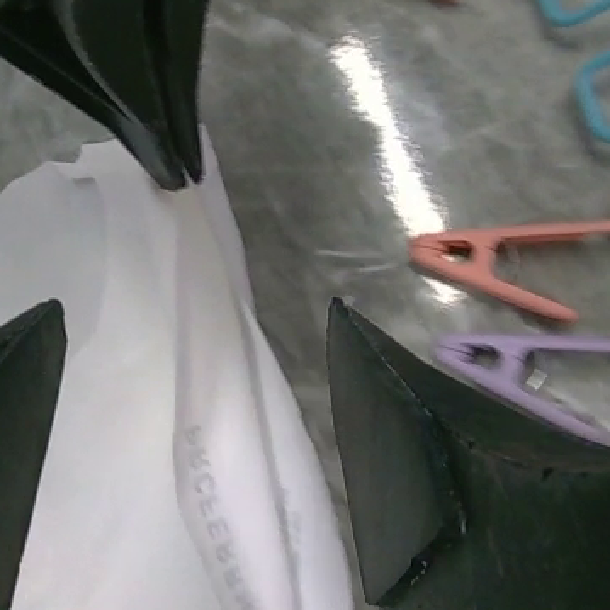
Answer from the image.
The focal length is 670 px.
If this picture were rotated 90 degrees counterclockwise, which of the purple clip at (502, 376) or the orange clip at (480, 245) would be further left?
the orange clip
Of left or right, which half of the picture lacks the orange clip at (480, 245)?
left
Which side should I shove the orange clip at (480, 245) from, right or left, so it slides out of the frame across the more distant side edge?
right
